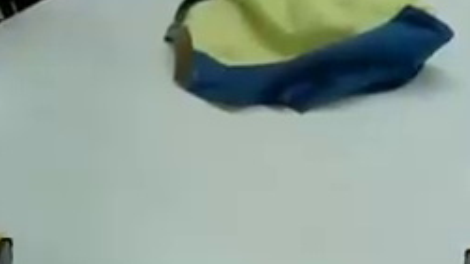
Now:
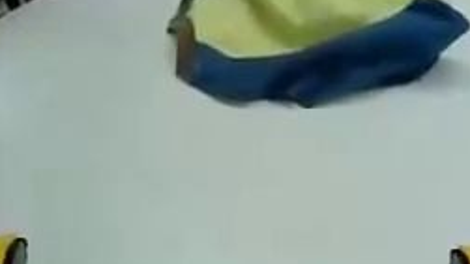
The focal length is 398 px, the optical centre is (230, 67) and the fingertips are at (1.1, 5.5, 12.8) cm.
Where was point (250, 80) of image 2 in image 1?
[245, 87]
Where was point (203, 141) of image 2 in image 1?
[201, 144]
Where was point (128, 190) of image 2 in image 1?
[130, 189]
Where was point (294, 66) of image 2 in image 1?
[288, 73]
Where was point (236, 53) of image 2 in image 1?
[232, 61]
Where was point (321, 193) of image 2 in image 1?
[314, 192]
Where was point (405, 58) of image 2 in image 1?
[392, 66]
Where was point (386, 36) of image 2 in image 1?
[374, 45]
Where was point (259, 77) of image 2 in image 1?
[253, 84]
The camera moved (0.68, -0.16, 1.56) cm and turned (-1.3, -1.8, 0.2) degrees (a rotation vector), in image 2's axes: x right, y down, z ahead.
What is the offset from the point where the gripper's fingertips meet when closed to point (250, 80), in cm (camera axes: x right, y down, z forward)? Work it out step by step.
In image 1: (245, 87)
Lens distortion: small
Corrected for the turn = (245, 87) rotated by (1.3, 1.8, -0.2) degrees = (258, 78)
Shift in x = 258 - 250 = 8 px, too small to triangulate
Depth by eye: about 31.6 cm
Right of the camera = (x - centre x) * depth / focal length = (250 - 230) * 31.6 / 398 = 1.6 cm
Down from the camera = (y - centre y) * depth / focal length = (80 - 67) * 31.6 / 398 = 1.0 cm
From the fingertips = (right, down, depth) - fingertips = (1.6, 1.0, 31.6) - (1.1, 5.5, 12.8) = (0.5, -4.5, 18.8) cm
Would closing now pinch that exact spot? no
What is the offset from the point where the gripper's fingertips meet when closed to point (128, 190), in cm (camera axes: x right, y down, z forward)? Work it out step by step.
In image 1: (130, 189)
Lens distortion: small
Corrected for the turn = (130, 189) rotated by (1.3, 1.8, -0.2) degrees = (144, 179)
Shift in x = 144 - 128 = 16 px
Pixels from centre = 144 - 230 = -86 px
Depth = (focal length * move right - pixels from centre * move ahead) / shift = (398 * 0.68 - (-86) * 1.56) / 16 = (270.64 - (-134.16)) / 16 = 404.8 / 16 = 25.3 cm
Right of the camera: about -6.9 cm
Down from the camera: about 8.3 cm
From the fingertips = (right, down, depth) - fingertips = (-6.9, 8.3, 25.3) - (1.1, 5.5, 12.8) = (-8.0, 2.8, 12.5) cm
Would closing now pinch that exact spot? no
